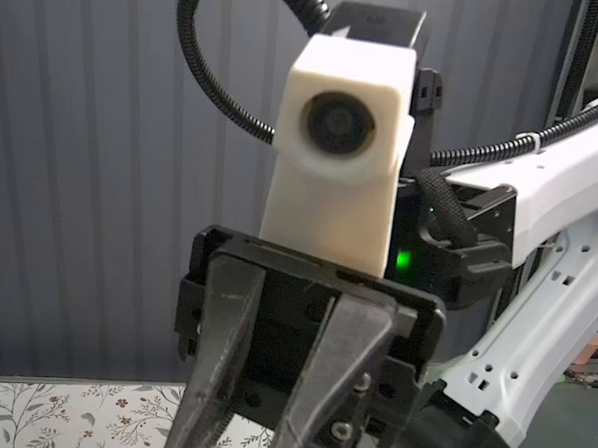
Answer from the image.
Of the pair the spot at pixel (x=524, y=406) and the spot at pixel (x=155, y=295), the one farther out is the spot at pixel (x=155, y=295).
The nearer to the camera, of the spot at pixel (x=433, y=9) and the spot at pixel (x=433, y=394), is the spot at pixel (x=433, y=394).
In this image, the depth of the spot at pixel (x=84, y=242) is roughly 598mm.
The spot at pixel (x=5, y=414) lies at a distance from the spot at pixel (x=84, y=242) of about 240mm.
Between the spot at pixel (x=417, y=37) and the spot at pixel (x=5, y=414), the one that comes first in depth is the spot at pixel (x=417, y=37).
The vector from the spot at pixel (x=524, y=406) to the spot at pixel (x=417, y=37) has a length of 347mm.
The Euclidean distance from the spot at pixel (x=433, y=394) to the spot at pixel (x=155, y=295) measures 401mm.
